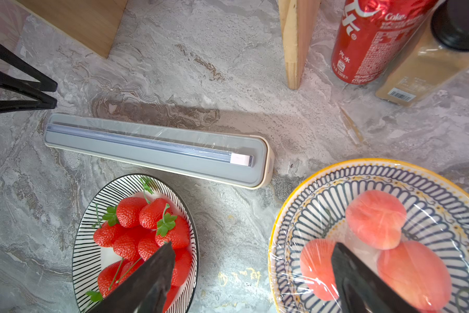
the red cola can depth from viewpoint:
14 cm
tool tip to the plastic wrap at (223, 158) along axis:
11 cm
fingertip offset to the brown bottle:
Right by 14 cm, up by 9 cm, forward by 9 cm
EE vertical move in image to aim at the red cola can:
Up
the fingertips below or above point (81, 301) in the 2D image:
Above
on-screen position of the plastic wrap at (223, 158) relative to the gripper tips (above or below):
Above
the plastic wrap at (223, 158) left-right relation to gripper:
Left
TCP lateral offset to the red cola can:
Right by 10 cm
